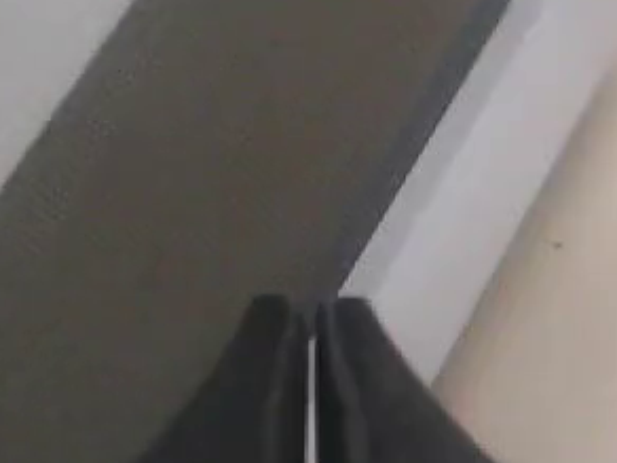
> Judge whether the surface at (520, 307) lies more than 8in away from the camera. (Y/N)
Y
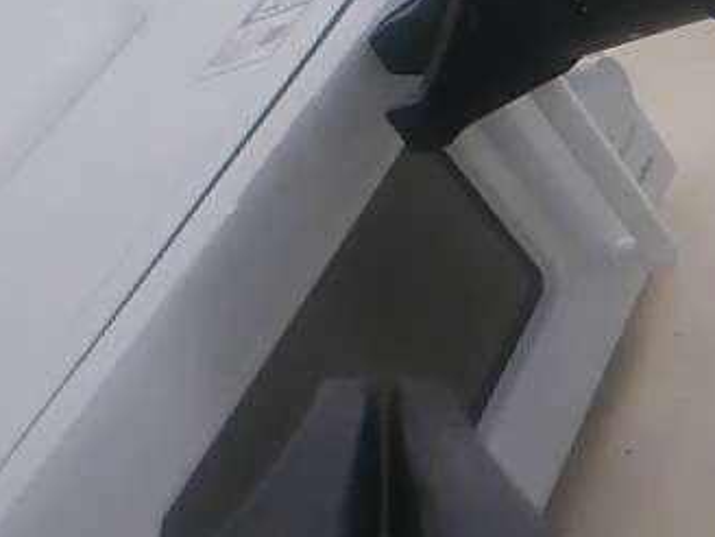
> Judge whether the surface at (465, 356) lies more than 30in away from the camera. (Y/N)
N
